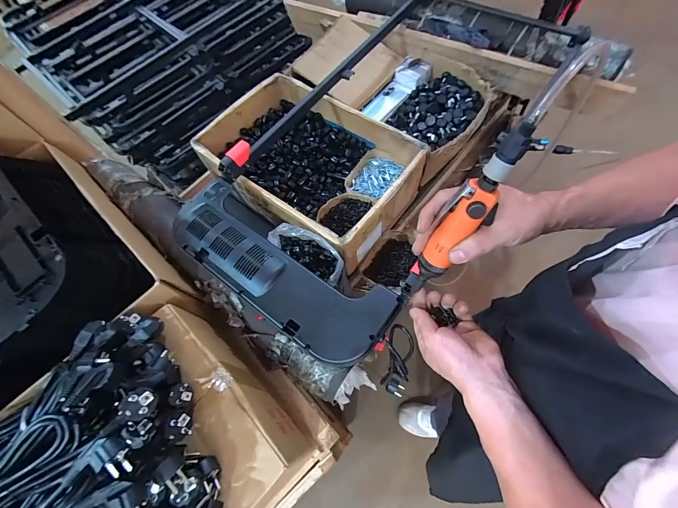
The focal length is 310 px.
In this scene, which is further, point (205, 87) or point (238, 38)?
point (238, 38)

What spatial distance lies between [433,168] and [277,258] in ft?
1.730

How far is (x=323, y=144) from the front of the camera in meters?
0.910

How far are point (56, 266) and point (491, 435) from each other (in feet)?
2.186

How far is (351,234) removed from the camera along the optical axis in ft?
2.175

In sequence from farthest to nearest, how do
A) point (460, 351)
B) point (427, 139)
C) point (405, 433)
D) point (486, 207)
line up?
point (405, 433)
point (427, 139)
point (460, 351)
point (486, 207)

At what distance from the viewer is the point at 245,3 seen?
52.41 inches

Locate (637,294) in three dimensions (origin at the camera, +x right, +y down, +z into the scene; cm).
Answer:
(24.6, 3.3, 26.0)

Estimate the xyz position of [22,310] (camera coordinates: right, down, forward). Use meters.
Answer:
(-0.479, 0.086, 0.475)

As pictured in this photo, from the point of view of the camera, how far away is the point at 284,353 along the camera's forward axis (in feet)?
1.884

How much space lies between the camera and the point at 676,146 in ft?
1.216

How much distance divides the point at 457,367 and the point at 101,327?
20.28 inches

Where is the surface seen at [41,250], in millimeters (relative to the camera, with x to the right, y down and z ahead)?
(-489, -6, 517)

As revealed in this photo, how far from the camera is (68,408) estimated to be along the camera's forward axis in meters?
0.394

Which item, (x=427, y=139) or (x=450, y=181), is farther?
(x=450, y=181)

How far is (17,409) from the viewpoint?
1.526ft

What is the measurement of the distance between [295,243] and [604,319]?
1.753ft

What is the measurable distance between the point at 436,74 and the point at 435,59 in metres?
0.039

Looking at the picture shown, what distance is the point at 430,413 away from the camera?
3.827 ft

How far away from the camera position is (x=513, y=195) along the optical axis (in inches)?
14.14

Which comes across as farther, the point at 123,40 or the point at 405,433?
the point at 123,40

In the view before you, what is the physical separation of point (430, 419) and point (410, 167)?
937 millimetres

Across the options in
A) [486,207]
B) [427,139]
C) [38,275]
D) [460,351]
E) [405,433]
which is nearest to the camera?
[486,207]
